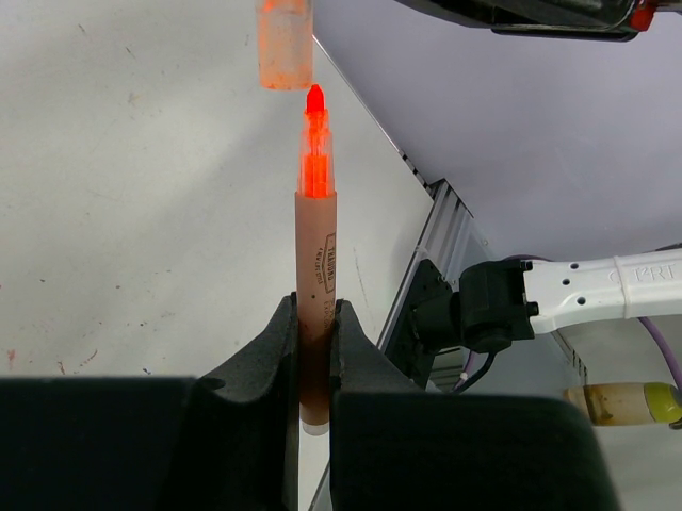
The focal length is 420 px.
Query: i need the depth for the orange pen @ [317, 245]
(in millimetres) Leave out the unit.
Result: 109
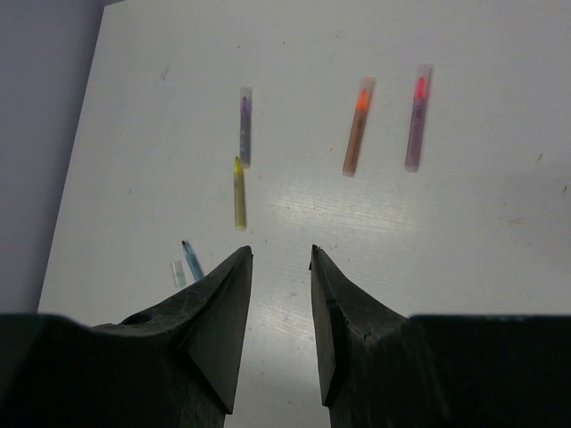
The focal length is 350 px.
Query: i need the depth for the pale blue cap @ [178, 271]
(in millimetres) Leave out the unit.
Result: 532
